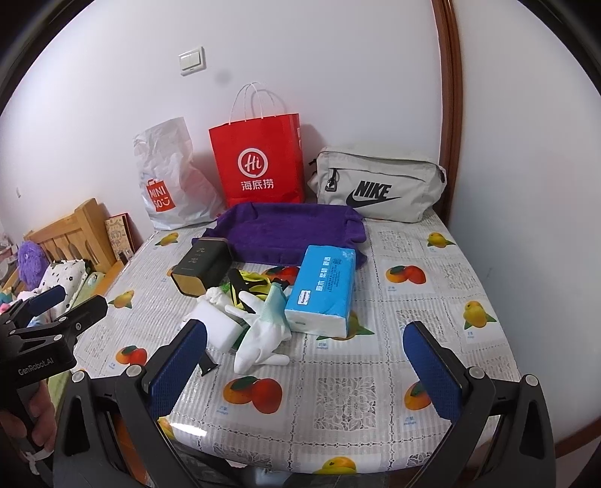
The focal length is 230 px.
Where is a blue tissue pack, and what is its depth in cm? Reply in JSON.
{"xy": [318, 307], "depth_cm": 31.7}
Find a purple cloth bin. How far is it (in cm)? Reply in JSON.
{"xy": [274, 234], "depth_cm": 57.1}
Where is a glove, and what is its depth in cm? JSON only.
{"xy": [270, 327], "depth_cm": 30.7}
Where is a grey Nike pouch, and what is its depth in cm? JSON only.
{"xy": [376, 180], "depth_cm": 55.2}
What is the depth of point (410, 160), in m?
0.53
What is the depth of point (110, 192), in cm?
73.4
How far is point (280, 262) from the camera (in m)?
0.48
